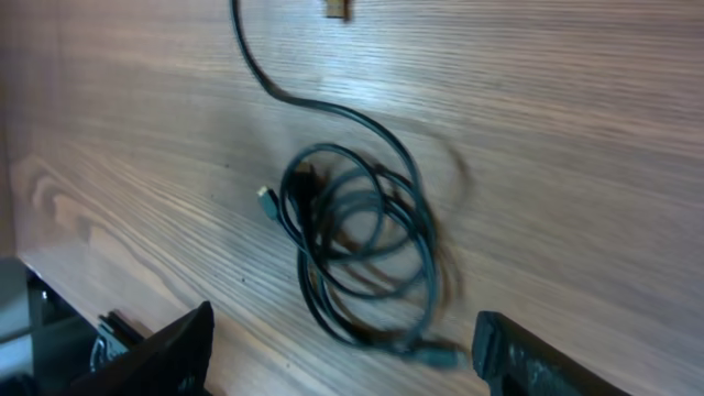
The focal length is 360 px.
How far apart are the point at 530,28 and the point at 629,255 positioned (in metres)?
0.135

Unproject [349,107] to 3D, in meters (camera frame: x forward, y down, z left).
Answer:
(0.266, -0.067, -0.001)

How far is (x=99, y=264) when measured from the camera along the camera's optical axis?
0.530 meters

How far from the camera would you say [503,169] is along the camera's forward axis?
0.706 ft

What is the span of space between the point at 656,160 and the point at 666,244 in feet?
0.142

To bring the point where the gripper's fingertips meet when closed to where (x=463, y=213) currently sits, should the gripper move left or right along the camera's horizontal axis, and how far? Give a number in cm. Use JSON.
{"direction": "right", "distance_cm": 7.5}

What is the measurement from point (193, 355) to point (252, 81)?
10.81 inches

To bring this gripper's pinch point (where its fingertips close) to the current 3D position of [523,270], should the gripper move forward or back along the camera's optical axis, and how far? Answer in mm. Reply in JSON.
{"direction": "forward", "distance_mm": 122}

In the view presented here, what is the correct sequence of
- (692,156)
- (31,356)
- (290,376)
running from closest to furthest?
(692,156)
(290,376)
(31,356)

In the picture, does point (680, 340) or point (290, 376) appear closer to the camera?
point (680, 340)

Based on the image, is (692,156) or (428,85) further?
(428,85)

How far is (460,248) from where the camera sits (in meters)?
0.235

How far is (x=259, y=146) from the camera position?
1.053 ft

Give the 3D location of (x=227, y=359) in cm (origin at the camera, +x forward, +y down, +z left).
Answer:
(38.9, 17.8, 13.3)

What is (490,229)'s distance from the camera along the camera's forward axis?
22.4 cm

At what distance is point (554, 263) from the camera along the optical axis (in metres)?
0.206

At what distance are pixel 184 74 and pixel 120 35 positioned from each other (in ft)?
0.434

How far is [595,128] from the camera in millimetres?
188

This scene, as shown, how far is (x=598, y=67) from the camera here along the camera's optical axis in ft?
0.603

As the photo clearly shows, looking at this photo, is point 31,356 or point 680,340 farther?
point 31,356

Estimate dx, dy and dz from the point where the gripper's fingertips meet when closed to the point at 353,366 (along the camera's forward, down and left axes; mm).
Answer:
(201, 106, -5)

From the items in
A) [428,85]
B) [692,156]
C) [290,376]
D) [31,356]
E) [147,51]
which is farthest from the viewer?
[31,356]

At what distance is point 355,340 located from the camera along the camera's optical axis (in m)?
0.285

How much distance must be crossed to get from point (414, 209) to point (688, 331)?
15.5 centimetres

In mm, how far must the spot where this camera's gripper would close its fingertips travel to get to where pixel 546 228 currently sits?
162

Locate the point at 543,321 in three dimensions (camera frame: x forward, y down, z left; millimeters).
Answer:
(214, 75, -118)

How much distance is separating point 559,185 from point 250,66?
258 mm
